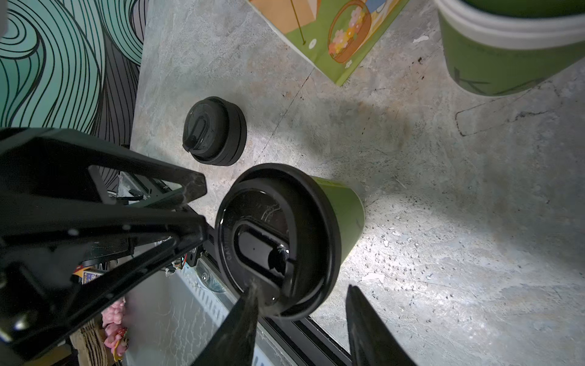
In image space, the end effector points at the green paper cup at (506, 47) after moving up.
Centering the claw on the black lid at (279, 243) means moving it 1 cm to the left and 1 cm up.
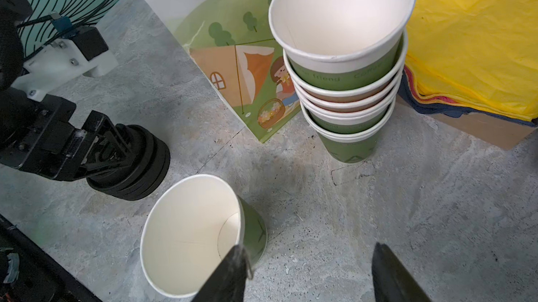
In image space, the end effector points at the yellow sheet at (498, 19) after moving up.
Centering the claw on the top cup at (342, 7) means moving it 3 cm to the right and 8 cm up.
